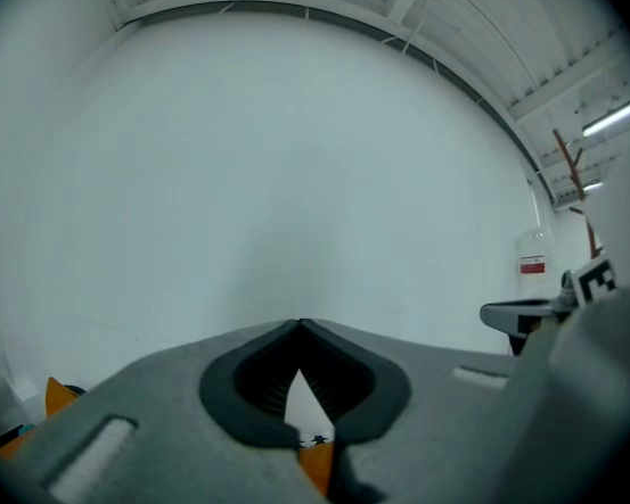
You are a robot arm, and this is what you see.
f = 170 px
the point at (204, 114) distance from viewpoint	34.8 centimeters.
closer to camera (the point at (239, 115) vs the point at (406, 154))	The point at (239, 115).
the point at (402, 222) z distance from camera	48.4 centimeters.
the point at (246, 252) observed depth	36.3 centimeters.
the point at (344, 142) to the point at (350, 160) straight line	6.6 centimeters.
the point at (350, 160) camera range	45.3 centimeters.
